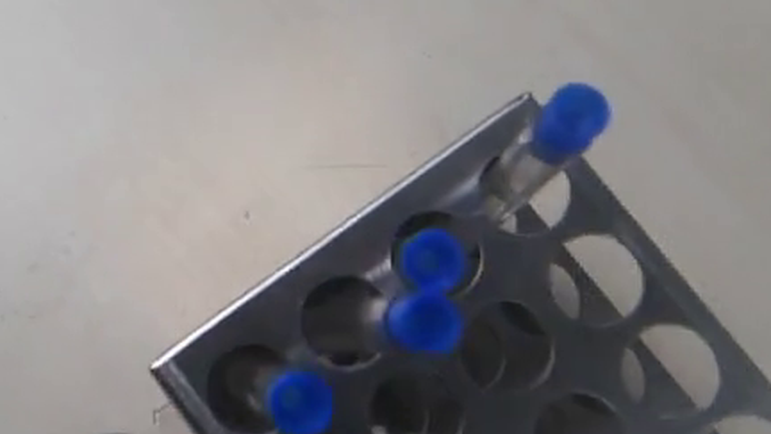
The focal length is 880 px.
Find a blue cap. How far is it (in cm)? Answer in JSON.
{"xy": [579, 113], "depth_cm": 16.4}
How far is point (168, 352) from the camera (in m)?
0.190
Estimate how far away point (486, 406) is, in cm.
19.2
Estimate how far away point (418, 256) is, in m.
0.161
